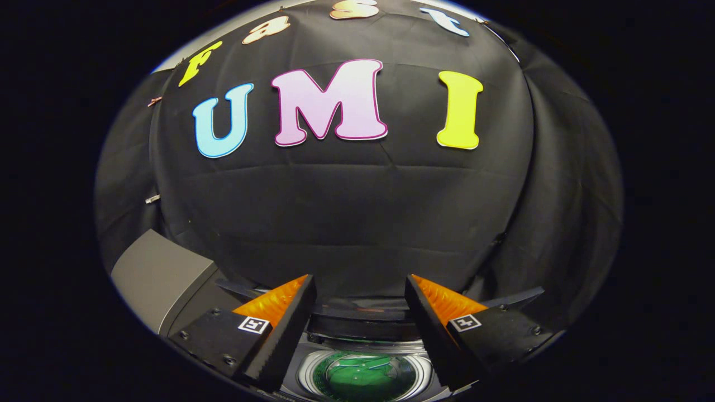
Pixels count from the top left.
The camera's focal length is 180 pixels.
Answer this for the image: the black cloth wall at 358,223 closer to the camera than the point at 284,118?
no

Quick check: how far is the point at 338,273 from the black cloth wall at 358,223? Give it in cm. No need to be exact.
34

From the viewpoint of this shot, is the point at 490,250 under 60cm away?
no

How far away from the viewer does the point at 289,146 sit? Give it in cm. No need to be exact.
53

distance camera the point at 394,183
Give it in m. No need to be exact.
0.59

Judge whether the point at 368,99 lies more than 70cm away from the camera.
no

